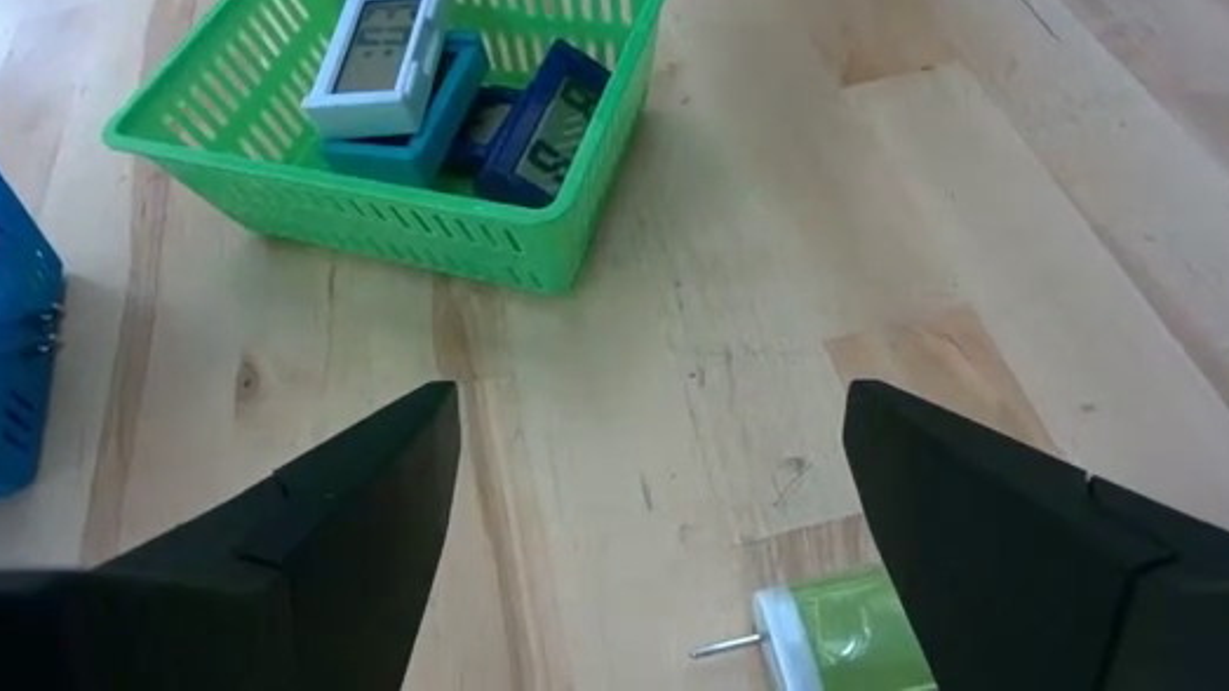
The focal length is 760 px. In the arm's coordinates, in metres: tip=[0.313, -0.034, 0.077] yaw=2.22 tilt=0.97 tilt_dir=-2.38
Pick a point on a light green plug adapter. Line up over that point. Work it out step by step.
Light green plug adapter: at (842, 633)
Spot straight below the gripper: (691, 568)
Gap right in the image ≈ 0.029 m
Gap up in the image ≈ -0.020 m
Image right, in the arm's axes = (cos(yaw), sin(yaw)) = (cos(2.22), sin(2.22)) = (-0.605, 0.797)
Image up, in the arm's axes = (-sin(yaw), cos(yaw)) = (-0.797, -0.605)
Move = gap right × image right + gap up × image up = 0.029 × (-0.605, 0.797) + (-0.020) × (-0.797, -0.605) = (-0.002, 0.035) m
New position = tip + move = (0.313, -0.034) + (-0.002, 0.035) = (0.311, 0.001) m
Length of the move = √((-0.002)² + 0.035²) = 0.035 m
Lined up before moving (within 0.02 m)? 0.035 ≥ 0.02, so no
